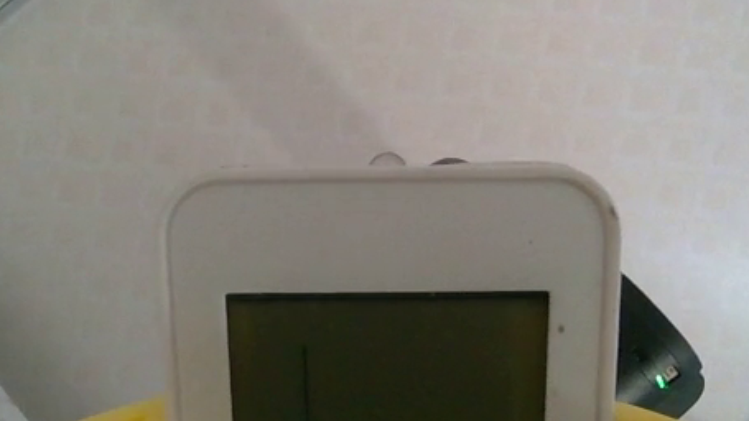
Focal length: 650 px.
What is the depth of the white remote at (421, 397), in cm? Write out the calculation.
True size ≈ 5.6 cm
Endpoints: (173, 397), (611, 397)
Apparent size = 611 - 173 = 438 px
Depth = focal length × true size / apparent size = 650 × 5.6 / 438 = 8.3 cm
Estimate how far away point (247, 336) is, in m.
0.082
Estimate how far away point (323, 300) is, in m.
0.081
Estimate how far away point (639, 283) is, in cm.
71.8
